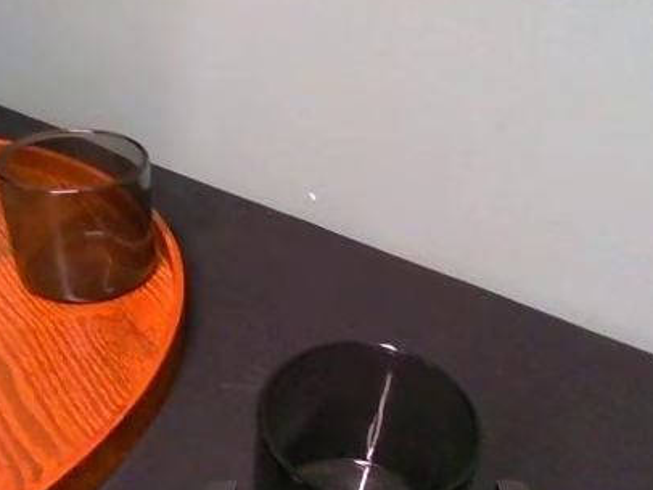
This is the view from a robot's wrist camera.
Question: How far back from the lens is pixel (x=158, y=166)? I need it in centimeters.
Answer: 46.0

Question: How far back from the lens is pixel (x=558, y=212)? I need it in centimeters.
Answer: 32.3

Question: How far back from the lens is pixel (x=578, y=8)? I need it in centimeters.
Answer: 28.6

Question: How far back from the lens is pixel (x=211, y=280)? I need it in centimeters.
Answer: 33.6

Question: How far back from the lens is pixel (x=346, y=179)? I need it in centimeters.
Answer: 38.1

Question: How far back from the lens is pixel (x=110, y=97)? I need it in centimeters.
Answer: 45.8

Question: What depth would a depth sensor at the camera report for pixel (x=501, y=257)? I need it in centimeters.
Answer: 34.9

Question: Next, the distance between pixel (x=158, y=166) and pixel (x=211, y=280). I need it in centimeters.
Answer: 15.5

